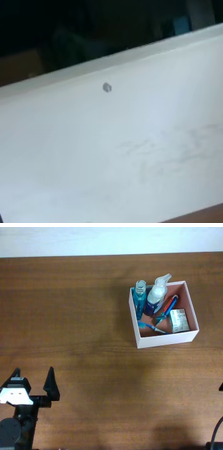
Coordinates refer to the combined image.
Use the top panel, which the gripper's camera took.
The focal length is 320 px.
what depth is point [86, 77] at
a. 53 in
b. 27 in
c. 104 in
b. 27 in
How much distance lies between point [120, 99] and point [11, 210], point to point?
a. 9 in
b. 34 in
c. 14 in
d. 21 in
c. 14 in
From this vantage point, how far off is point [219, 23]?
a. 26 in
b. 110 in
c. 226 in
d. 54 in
a. 26 in
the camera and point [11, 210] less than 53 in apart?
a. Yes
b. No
a. Yes
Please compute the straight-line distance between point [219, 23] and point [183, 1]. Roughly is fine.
4 in
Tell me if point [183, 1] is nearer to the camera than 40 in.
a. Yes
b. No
a. Yes
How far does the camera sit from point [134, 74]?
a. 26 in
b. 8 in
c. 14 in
a. 26 in
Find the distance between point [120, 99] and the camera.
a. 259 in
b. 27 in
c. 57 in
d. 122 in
b. 27 in
